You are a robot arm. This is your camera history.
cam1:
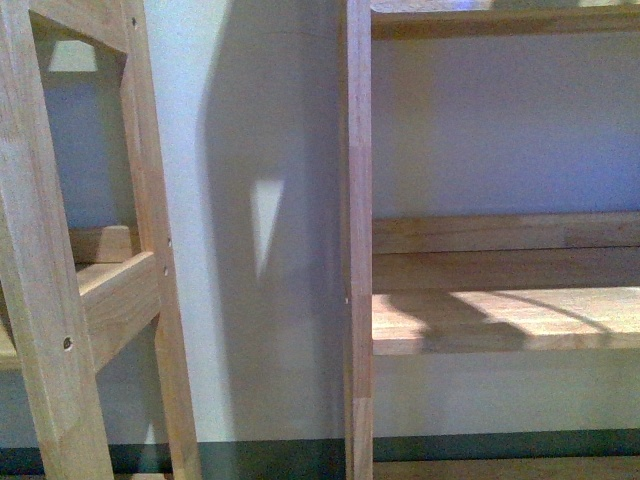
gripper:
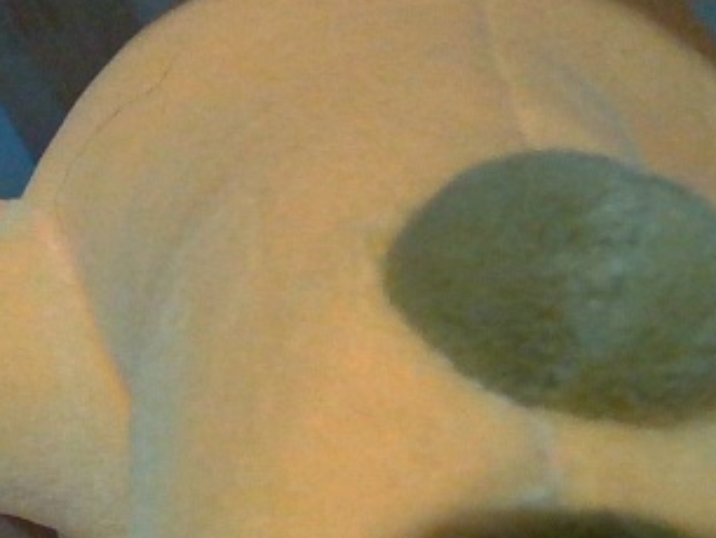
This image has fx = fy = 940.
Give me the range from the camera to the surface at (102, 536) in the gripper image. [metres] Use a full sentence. The surface at (102, 536) in the gripper image is at a depth of 0.119 m.
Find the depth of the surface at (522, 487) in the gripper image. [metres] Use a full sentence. Seen from the camera, the surface at (522, 487) in the gripper image lies at a depth of 0.070 m.
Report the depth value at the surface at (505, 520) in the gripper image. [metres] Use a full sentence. The surface at (505, 520) in the gripper image sits 0.069 m from the camera.
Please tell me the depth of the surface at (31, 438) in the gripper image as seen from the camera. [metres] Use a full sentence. The depth at the surface at (31, 438) in the gripper image is 0.114 m.
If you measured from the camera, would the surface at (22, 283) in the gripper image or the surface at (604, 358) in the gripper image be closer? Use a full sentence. Looking at the surface at (22, 283) in the gripper image and the surface at (604, 358) in the gripper image, the camera sits closer to the surface at (604, 358) in the gripper image.
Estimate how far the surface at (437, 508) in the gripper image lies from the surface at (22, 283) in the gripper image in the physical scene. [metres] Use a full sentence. distance from the surface at (22, 283) in the gripper image to the surface at (437, 508) in the gripper image is roughly 0.070 m
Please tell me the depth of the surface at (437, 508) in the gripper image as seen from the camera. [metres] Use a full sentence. The camera is separated from the surface at (437, 508) in the gripper image by 0.070 m.
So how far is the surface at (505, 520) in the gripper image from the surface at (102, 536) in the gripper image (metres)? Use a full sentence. The estimated distance from the surface at (102, 536) in the gripper image to the surface at (505, 520) in the gripper image is 0.069 m.
